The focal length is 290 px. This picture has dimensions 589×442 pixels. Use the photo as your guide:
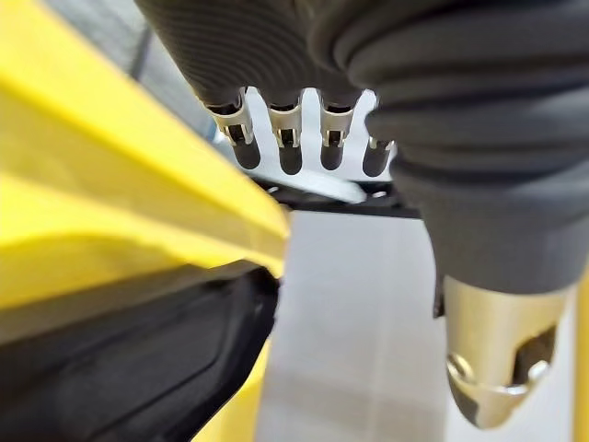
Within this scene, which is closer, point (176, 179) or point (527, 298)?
point (527, 298)

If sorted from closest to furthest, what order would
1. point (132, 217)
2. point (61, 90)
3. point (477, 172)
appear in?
point (477, 172), point (61, 90), point (132, 217)

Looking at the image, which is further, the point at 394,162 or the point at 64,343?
the point at 64,343

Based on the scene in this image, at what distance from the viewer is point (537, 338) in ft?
0.239

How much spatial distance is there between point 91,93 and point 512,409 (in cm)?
22.8

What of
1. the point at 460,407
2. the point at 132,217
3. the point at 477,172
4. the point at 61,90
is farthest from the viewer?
the point at 132,217

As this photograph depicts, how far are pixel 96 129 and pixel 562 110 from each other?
0.191m

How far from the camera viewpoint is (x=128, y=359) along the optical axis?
173 mm

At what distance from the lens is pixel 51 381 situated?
0.138 meters

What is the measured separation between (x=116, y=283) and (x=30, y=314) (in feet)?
0.158

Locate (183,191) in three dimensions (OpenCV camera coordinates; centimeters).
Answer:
(-8.9, -3.5, 21.9)

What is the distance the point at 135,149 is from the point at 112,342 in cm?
11.5

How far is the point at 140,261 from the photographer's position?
0.657ft

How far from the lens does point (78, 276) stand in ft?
0.546

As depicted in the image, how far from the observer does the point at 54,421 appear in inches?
5.49

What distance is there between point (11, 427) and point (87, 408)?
0.034 metres

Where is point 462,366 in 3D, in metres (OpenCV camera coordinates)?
(0.049, 0.039, 0.087)

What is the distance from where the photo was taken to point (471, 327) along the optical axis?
0.078 m

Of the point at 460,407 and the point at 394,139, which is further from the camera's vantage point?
the point at 460,407

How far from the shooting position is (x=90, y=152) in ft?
0.511

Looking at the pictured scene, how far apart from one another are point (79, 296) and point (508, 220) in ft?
0.672

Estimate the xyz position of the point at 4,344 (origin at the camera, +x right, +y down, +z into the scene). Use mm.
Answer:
(-126, 46, 121)

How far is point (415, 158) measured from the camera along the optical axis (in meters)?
0.064
